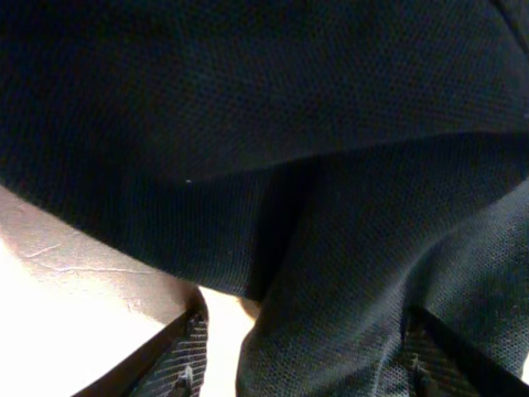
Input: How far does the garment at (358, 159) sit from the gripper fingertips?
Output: About 5.2 cm
